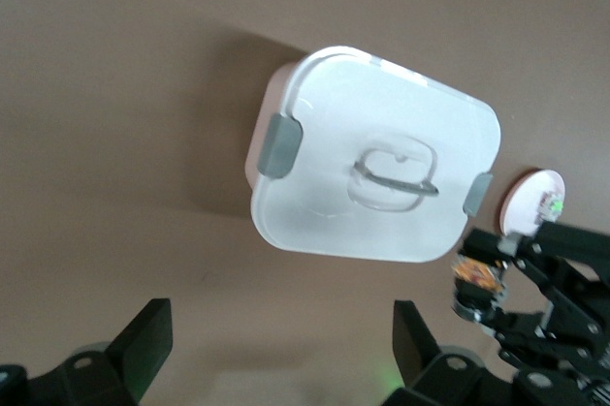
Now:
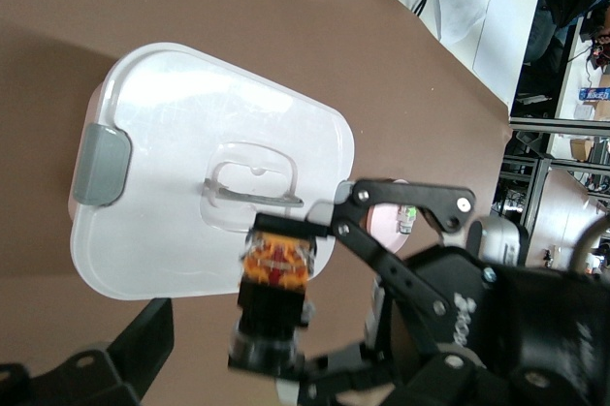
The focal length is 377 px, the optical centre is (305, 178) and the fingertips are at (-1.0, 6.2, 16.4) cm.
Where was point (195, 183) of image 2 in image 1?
[346, 165]
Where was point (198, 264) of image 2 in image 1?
[340, 230]
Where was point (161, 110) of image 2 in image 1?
[328, 105]
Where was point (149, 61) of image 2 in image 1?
[325, 64]
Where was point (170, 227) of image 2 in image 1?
[322, 199]
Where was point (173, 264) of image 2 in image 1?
[321, 228]
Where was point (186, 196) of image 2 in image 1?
[338, 175]
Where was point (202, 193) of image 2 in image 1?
[350, 173]
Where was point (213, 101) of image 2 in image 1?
[371, 97]
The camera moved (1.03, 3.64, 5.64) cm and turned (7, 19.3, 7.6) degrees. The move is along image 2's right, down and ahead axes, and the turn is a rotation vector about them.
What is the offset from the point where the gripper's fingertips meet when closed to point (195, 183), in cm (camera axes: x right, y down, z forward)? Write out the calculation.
In image 1: (346, 165)
Lens distortion: small
Without the rotation = (346, 165) rotated by (-7, -19.3, -7.6) degrees = (218, 215)
Shift in y = 215 − 183 = 32 px
Pixels from centre = 215 − 178 = 37 px
Depth = (focal length × move down − pixels from centre × move ahead) ÷ shift = (377 × 3.64 − 37 × 5.64) ÷ 32 = (1372.28 − 208.68) ÷ 32 = 1163.6 ÷ 32 = 36.4 cm
Right of the camera = (x − centre x) × depth ÷ focal length = (195 − 305) × 36.4 ÷ 377 = -10.6 cm
Down from the camera = (y − centre y) × depth ÷ focal length = (183 − 178) × 36.4 ÷ 377 = 0.5 cm
From the fingertips = (right, down, depth) − fingertips = (-10.6, 0.5, 36.4) − (-1.0, 6.2, 16.4) = (-9.6, -5.7, 20.0) cm
If I closed now, would that point be between the fingertips? no
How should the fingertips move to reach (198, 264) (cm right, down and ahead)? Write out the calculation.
In image 1: (340, 230)
Lens distortion: small
Without the rotation = (340, 230) rotated by (-7, -19.3, -7.6) degrees = (221, 283)
Shift in x = 221 − 198 = 23 px
Pixels from centre = 221 − 305 = -84 px
Depth = (focal length × move right − pixels from centre × move ahead) ÷ shift = (377 × 1.03 − (-84) × 5.64) ÷ 23 = (388.31 − (-473.76)) ÷ 23 = 862.07 ÷ 23 = 37.5 cm
Right of the camera = (x − centre x) × depth ÷ focal length = (198 − 305) × 37.5 ÷ 377 = -10.6 cm
Down from the camera = (y − centre y) × depth ÷ focal length = (264 − 178) × 37.5 ÷ 377 = 8.6 cm
From the fingertips = (right, down, depth) − fingertips = (-10.6, 8.6, 37.5) − (-1.0, 6.2, 16.4) = (-9.6, 2.4, 21.1) cm
If I closed now, would that point be between the fingertips? no
